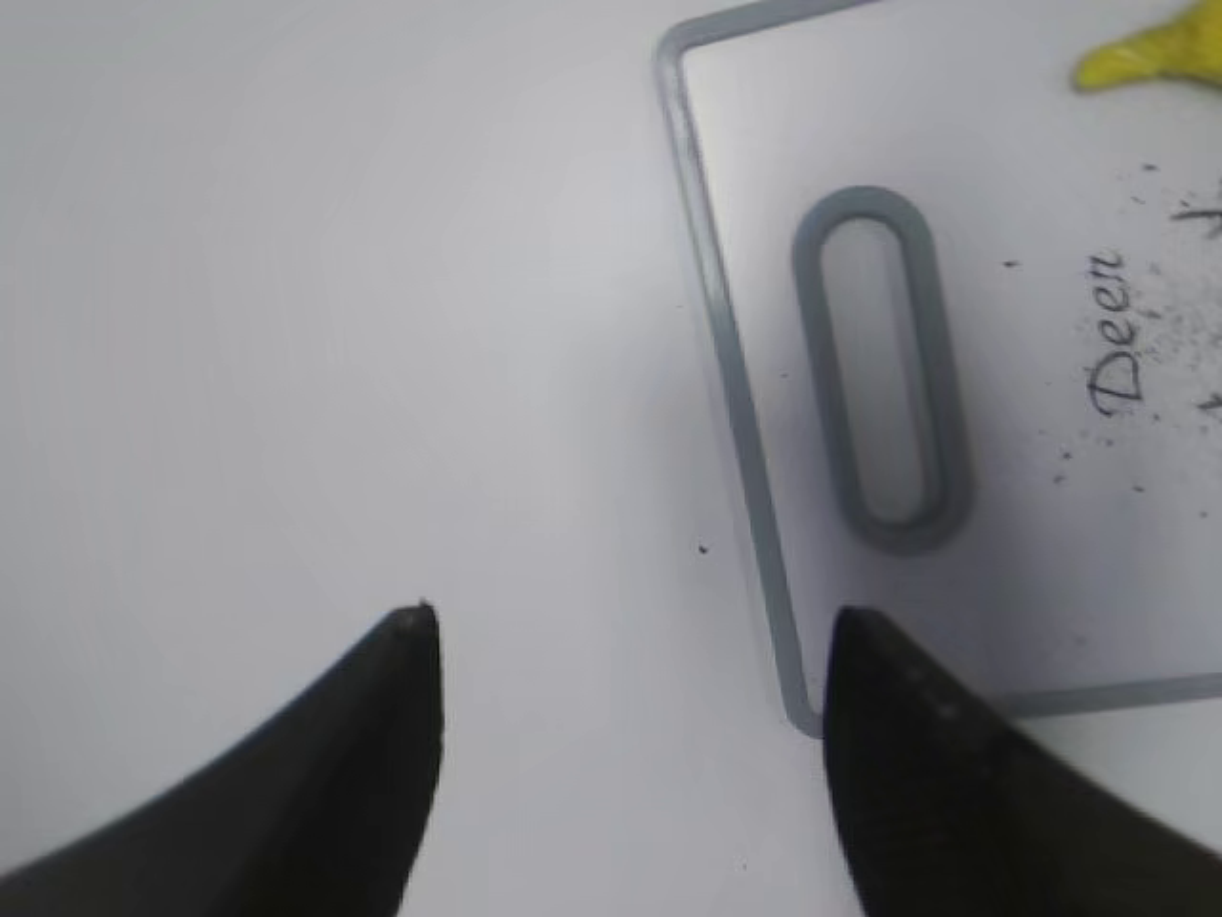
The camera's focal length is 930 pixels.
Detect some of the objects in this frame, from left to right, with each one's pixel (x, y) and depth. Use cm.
1. white cutting board: [1085, 570], 28.5 cm
2. yellow banana: [1190, 44], 24.2 cm

